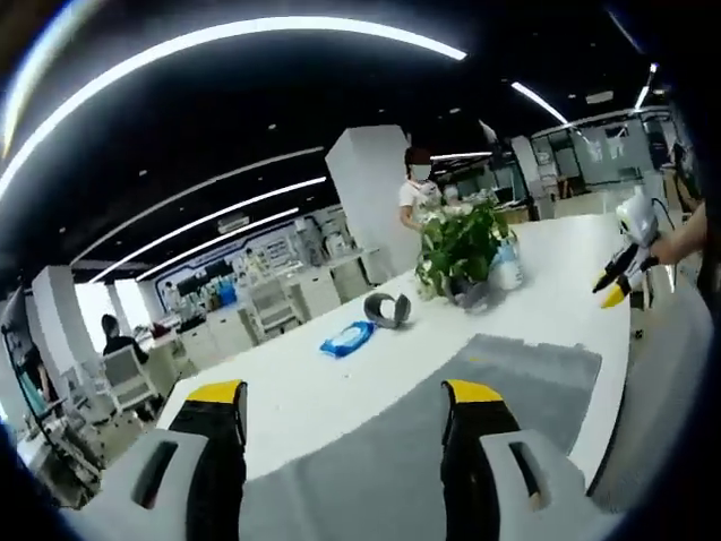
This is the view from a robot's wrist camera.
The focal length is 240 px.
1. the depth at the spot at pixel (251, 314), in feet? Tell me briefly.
The spot at pixel (251, 314) is at a depth of 8.7 ft.
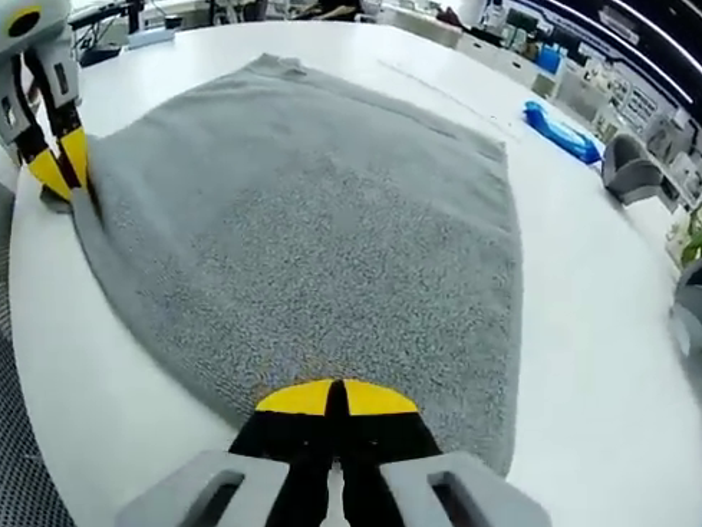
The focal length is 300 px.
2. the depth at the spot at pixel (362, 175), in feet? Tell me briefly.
The spot at pixel (362, 175) is at a depth of 0.7 ft.
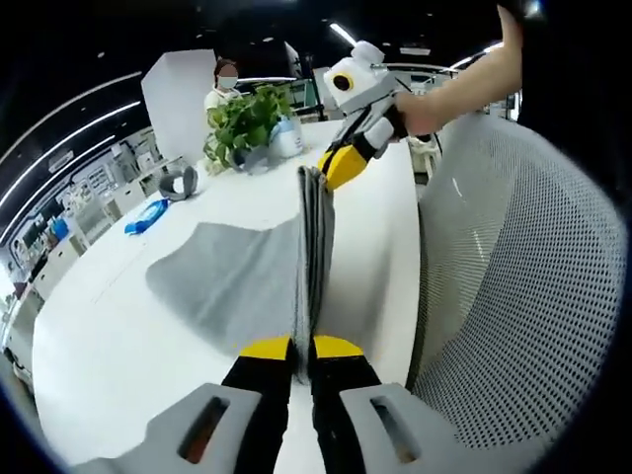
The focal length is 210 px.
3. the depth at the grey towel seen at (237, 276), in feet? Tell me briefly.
The grey towel seen at (237, 276) is at a depth of 0.9 ft.
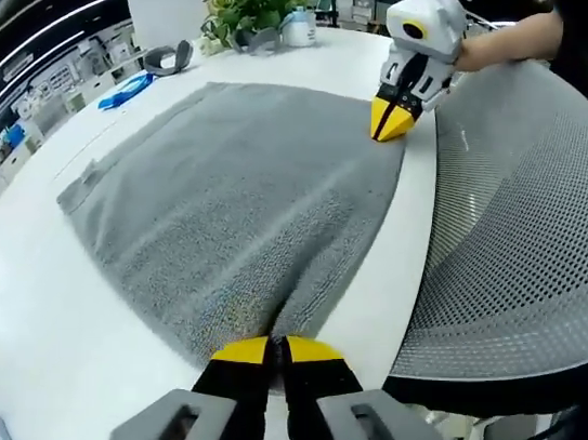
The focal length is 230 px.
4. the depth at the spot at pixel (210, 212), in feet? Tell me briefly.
The spot at pixel (210, 212) is at a depth of 0.6 ft.
